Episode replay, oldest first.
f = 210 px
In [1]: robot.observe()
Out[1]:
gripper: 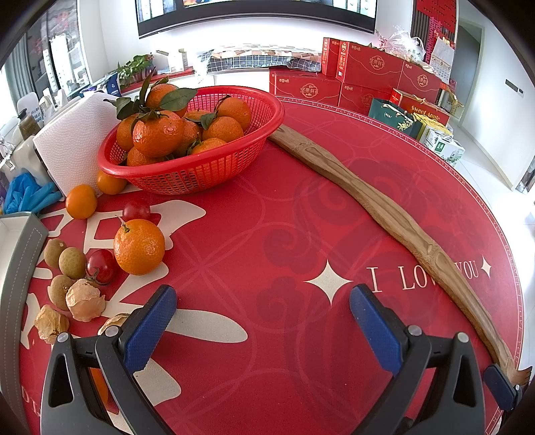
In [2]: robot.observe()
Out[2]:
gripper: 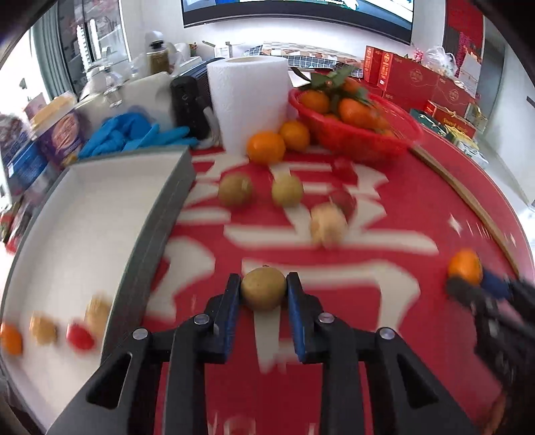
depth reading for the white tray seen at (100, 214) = 0.16m
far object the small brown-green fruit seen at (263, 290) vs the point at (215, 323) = the small brown-green fruit seen at (263, 290)
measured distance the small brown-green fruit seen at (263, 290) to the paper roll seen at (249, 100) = 0.16m
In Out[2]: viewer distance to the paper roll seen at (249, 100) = 0.16m
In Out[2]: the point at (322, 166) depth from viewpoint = 0.19m
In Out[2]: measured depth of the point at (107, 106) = 0.17m
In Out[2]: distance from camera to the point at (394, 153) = 0.17m
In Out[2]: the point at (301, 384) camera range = 0.09m
